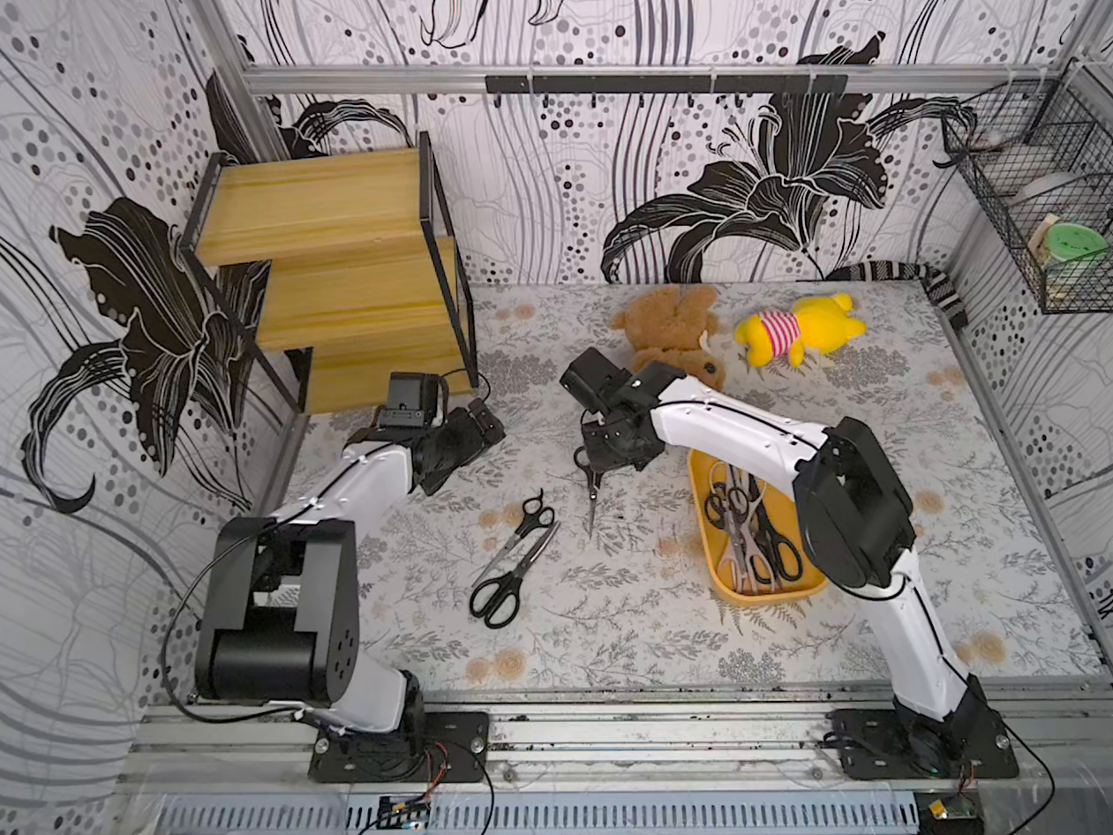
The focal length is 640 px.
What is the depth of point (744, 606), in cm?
85.7
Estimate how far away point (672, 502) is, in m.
0.96
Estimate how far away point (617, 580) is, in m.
0.88
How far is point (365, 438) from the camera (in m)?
0.67
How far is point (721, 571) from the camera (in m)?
0.87
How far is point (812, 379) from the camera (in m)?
1.10
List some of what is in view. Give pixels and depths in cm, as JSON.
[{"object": "wooden shelf black frame", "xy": [365, 304], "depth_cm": 103.1}, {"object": "yellow plush toy", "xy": [792, 340], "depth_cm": 108.4}]
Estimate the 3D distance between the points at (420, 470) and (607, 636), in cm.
34.6
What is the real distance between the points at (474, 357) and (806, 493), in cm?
71.4
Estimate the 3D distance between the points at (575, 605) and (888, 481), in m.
0.47
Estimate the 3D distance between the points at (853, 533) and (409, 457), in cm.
42.8
